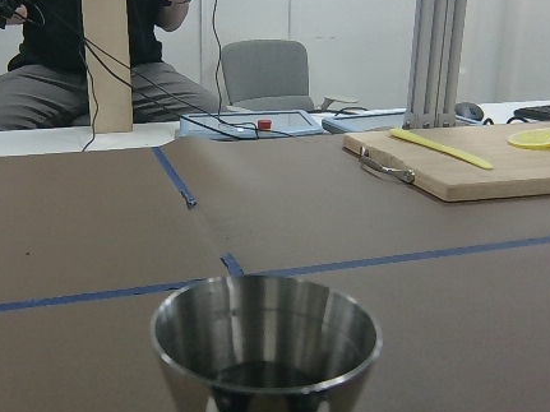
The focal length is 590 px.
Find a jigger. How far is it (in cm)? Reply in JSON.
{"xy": [268, 356], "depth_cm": 14.4}
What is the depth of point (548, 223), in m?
0.502
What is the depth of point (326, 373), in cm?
13.6
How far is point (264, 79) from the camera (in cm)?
258.1
